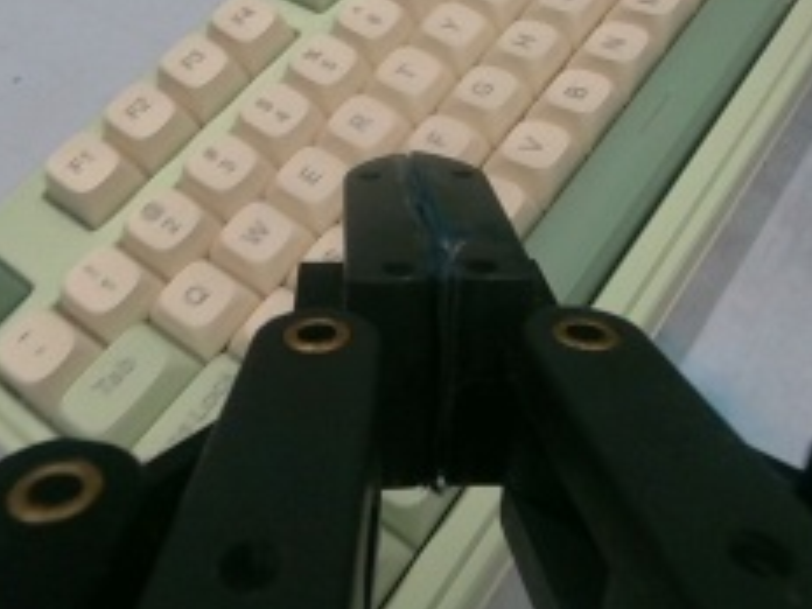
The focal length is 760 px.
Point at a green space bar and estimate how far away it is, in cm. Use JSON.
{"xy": [593, 225], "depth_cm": 15.8}
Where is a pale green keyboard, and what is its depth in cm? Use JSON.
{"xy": [554, 15], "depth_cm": 19.1}
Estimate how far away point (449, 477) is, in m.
0.09
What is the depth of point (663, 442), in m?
0.06
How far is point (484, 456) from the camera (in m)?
0.09
